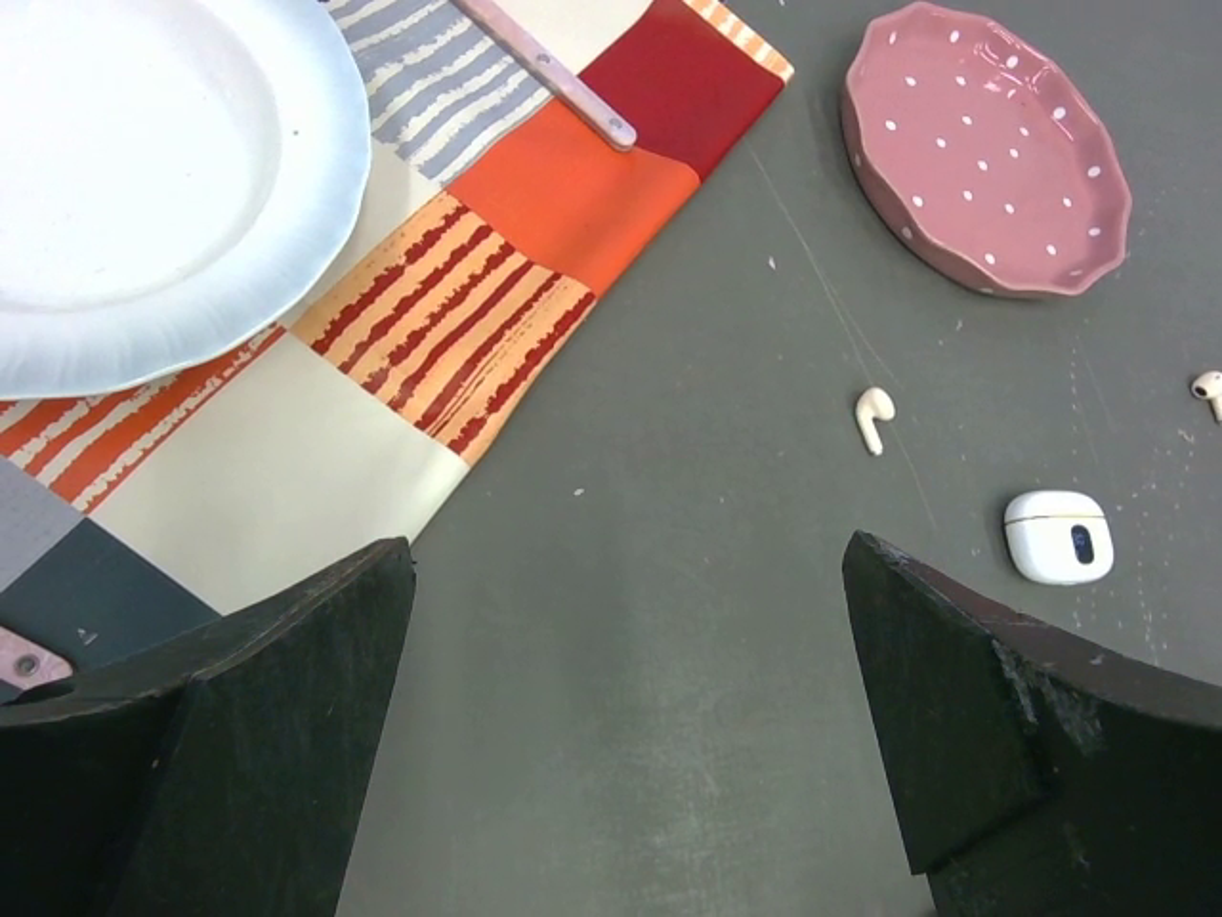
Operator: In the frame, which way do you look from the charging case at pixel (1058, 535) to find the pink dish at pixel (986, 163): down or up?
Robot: up
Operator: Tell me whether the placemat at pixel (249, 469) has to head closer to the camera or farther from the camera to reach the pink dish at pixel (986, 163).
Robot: farther
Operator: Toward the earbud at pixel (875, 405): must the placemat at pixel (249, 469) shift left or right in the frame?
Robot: right
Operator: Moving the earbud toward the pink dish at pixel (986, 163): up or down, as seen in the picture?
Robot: up
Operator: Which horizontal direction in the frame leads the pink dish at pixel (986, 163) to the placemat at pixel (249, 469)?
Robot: left
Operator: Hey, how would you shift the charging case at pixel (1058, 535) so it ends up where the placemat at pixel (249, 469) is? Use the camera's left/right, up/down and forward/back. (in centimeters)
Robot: 33.6 left, then 3.2 up, then 8.5 back
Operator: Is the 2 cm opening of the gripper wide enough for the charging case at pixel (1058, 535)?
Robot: No.
